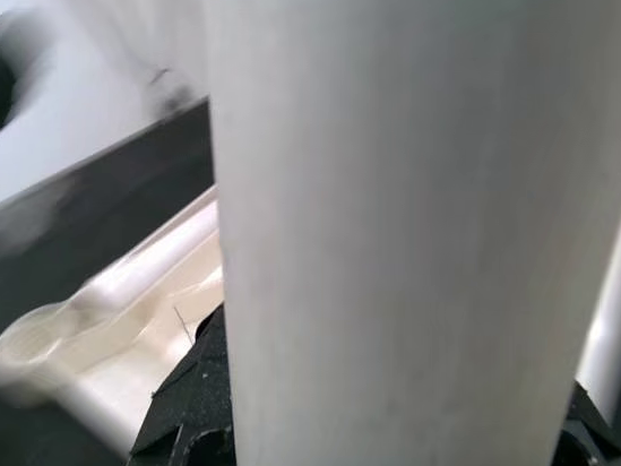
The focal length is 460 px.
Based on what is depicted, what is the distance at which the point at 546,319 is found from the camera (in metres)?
0.05

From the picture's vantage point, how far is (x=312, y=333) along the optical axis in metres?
0.05

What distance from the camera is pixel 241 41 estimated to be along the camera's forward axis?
0.154ft

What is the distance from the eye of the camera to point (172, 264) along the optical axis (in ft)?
1.33

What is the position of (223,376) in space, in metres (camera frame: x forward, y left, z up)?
(0.069, 0.013, -0.022)

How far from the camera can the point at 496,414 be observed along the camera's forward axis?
0.05m

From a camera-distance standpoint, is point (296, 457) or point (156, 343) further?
point (156, 343)

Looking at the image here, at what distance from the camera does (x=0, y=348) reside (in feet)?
1.15

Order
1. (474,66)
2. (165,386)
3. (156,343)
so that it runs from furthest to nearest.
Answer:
(156,343)
(165,386)
(474,66)

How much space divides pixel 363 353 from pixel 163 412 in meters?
0.03

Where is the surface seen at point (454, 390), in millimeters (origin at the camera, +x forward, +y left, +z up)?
(51, -16, -18)

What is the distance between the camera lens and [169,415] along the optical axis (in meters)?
0.07

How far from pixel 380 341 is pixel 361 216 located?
0.01m

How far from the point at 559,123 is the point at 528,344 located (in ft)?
0.08

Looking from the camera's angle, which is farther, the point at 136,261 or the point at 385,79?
the point at 136,261

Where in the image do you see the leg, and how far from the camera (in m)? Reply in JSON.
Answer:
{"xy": [389, 258], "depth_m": 0.046}

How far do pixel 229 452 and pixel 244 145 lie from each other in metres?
0.04

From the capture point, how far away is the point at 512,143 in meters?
0.04
